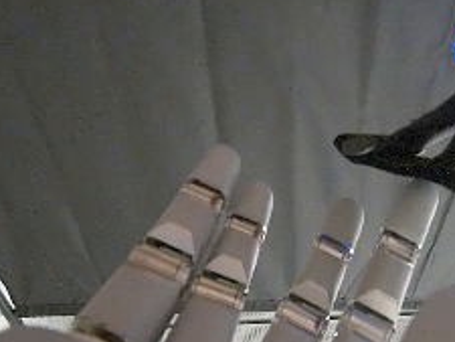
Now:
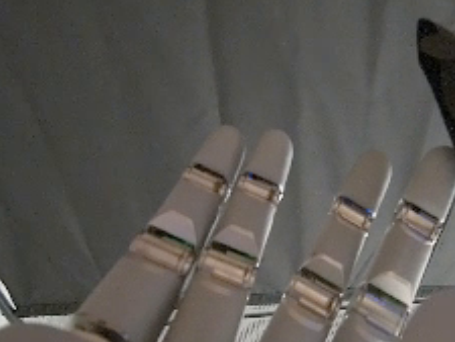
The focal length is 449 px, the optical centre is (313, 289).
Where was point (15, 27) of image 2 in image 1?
[20, 40]
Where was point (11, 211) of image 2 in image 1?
[12, 214]
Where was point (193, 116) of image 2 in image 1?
[190, 128]
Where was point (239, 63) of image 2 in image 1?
[235, 79]
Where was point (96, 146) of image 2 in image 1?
[95, 154]
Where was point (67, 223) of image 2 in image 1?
[67, 227]
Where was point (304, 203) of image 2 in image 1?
[297, 214]
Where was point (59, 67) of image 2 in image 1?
[62, 79]
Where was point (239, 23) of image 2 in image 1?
[235, 41]
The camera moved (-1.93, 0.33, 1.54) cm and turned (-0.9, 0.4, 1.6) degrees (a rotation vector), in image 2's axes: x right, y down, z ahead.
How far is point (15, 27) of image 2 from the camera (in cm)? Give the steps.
In image 1: (20, 40)
Lens distortion: small, but non-square pixels can throw off triangulation
Depth ~ 48.0 cm
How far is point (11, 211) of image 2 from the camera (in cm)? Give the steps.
In image 1: (12, 214)
Lens distortion: small, but non-square pixels can throw off triangulation
Depth ~ 65.0 cm
